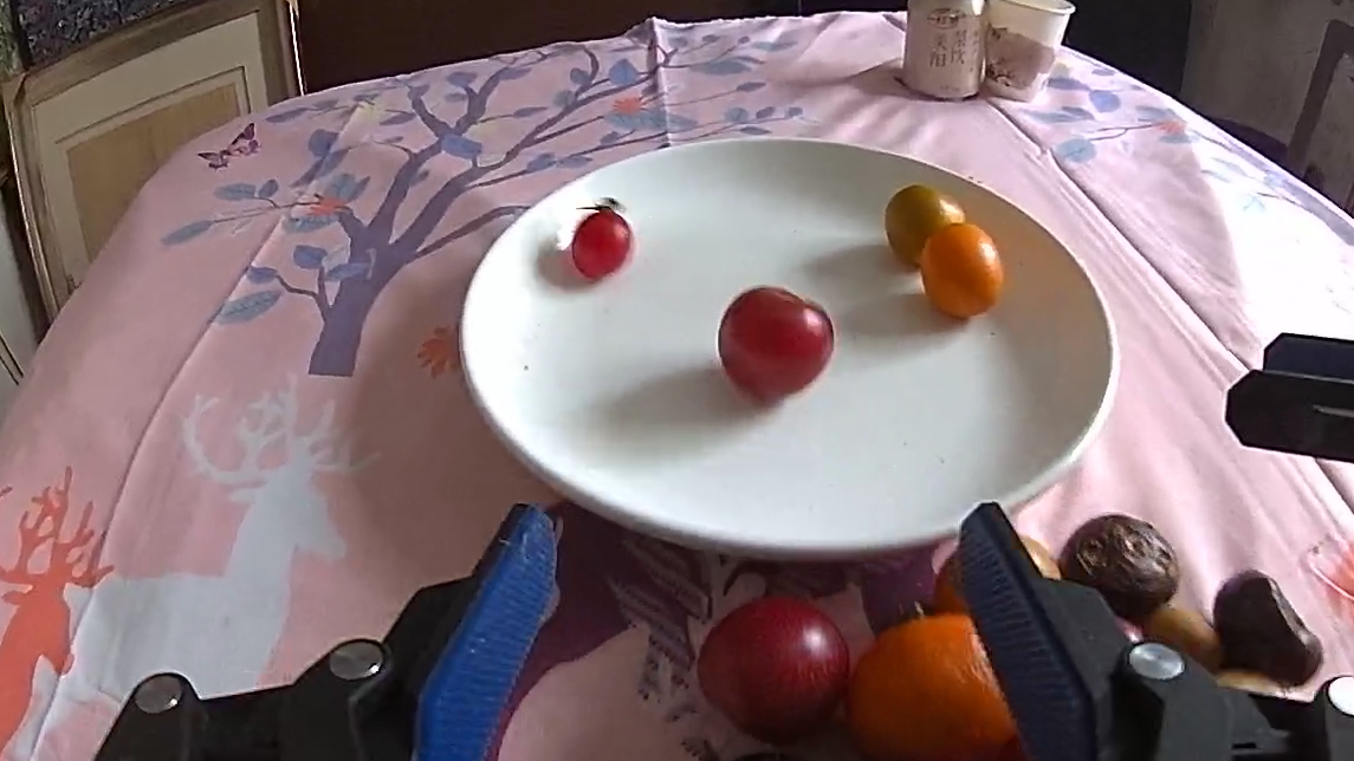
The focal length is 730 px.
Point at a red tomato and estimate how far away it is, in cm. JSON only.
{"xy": [775, 338], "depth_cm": 25.1}
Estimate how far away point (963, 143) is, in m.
0.474
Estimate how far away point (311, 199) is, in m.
0.418
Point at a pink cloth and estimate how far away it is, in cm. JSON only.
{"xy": [248, 402], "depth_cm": 26.5}
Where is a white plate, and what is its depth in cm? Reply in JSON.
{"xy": [926, 417], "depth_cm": 26.4}
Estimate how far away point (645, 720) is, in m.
0.180
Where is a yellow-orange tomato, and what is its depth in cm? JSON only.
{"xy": [958, 264], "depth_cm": 29.6}
